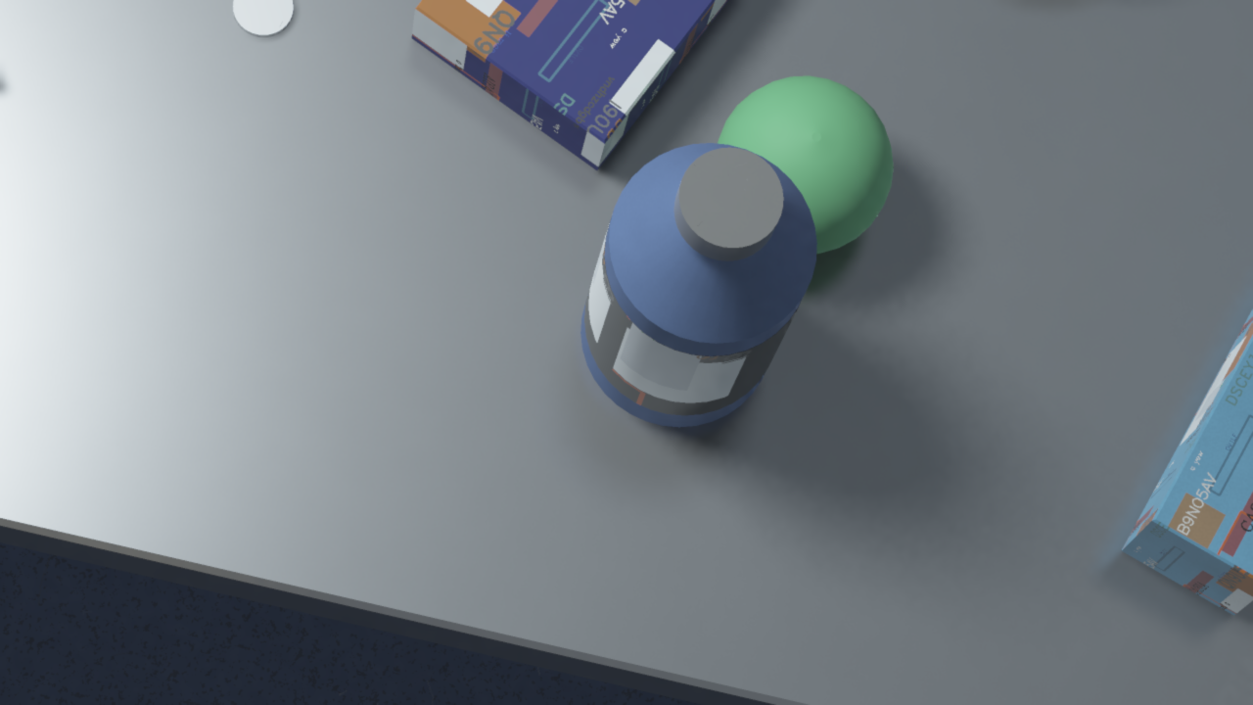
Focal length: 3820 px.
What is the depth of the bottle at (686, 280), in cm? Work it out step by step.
Actual size ≈ 6.0 cm
Edges: (603, 243), (787, 326)
Size in the image = sqrt((787 - 603)^2 + (326 - 243)^2) = 202 px
Depth = focal length * actual size / size in the image = 3820 * 6.0 / 202 = 113.5 cm
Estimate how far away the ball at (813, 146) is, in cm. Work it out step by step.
Actual size ≈ 5.4 cm
Edges: (762, 88), (876, 216)
Size in the image = sqrt((876 - 762)^2 + (216 - 88)^2) = 171 px
Depth = focal length * actual size / size in the image = 3820 * 5.4 / 171 = 120.6 cm
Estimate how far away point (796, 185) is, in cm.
118.7
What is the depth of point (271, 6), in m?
1.24
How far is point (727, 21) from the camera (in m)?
1.25
